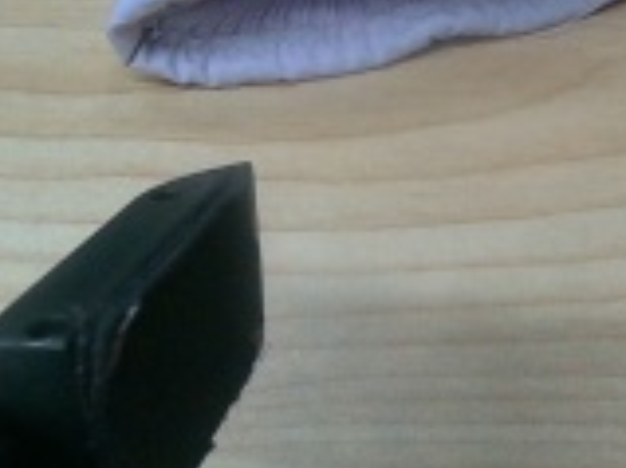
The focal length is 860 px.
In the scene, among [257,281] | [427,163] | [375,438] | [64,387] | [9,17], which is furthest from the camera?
[9,17]

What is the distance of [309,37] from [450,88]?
0.028 m

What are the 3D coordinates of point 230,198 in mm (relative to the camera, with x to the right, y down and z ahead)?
(-8, -4, 91)

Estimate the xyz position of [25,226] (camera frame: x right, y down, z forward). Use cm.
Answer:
(-4.9, -0.2, 16.5)

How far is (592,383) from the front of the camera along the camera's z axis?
0.395 feet

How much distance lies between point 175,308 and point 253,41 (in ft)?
0.316

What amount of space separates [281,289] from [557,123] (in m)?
0.057

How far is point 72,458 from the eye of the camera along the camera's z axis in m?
0.070

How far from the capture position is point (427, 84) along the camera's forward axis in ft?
0.537

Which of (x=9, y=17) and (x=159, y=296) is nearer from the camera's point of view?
(x=159, y=296)

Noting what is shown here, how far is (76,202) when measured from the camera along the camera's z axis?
16.5 cm

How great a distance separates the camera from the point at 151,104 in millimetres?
177

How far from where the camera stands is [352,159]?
0.514 feet

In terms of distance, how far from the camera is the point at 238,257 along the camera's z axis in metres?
0.093

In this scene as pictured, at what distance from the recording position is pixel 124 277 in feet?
0.246

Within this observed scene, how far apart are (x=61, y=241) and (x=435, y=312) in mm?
67

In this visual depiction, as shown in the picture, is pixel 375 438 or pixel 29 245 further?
pixel 29 245

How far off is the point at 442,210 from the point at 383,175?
0.54 inches

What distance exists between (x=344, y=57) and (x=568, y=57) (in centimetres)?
4.4

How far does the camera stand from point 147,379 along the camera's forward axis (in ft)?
0.245

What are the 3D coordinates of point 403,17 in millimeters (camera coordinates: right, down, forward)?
(17, -42, 163)

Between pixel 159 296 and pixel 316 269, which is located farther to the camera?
pixel 316 269

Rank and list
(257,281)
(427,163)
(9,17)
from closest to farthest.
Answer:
(257,281), (427,163), (9,17)
